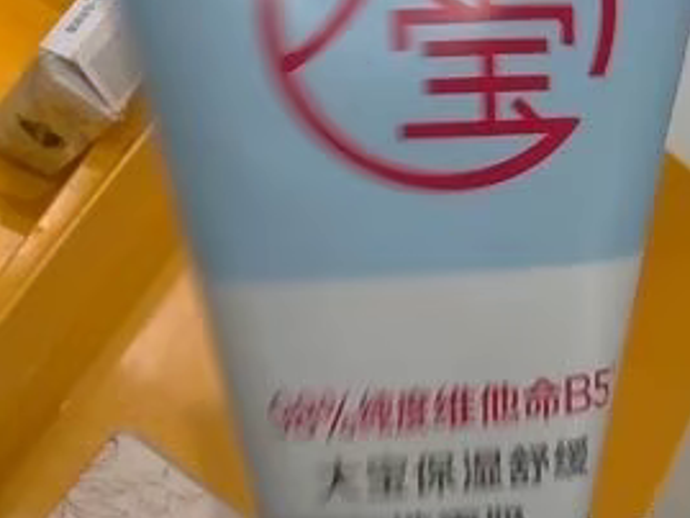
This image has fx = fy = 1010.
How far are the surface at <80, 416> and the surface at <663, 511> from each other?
Around 25.5 cm.
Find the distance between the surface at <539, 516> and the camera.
Around 11.1 cm.
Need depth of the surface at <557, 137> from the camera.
Around 8.8 cm.
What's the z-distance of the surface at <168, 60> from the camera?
Around 8.7 cm.
